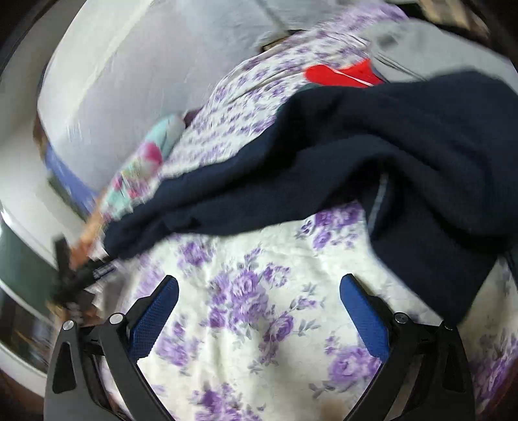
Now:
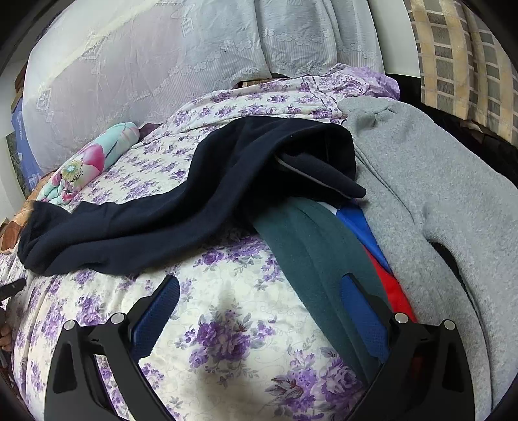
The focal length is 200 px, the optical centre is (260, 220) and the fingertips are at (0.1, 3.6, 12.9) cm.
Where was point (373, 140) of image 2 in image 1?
[400, 54]
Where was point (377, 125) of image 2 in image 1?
[397, 43]
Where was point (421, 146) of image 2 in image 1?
[437, 51]
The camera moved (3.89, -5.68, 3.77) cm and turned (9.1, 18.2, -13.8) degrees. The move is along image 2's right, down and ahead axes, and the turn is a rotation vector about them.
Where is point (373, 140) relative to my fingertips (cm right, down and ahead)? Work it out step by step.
Same point in image 1: (400, 54)
Lens distortion: too large to triangulate
Estimated depth ≈ 19.4 cm
Right of the camera ≈ 13.3 cm
Down from the camera ≈ -9.4 cm
From the fingertips = (right, down, depth) - fingertips = (13.3, -9.4, 19.4) - (0.1, 3.6, 12.9) = (13.2, -13.0, 6.5) cm
Between the fingers? no
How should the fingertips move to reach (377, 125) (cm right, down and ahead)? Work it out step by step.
Same point in image 1: (397, 43)
Lens distortion: too large to triangulate
Estimated depth ≈ 21.1 cm
Right of the camera ≈ 15.6 cm
Down from the camera ≈ -12.6 cm
From the fingertips = (right, down, depth) - fingertips = (15.6, -12.6, 21.1) - (0.1, 3.6, 12.9) = (15.5, -16.2, 8.2) cm
Between the fingers? no
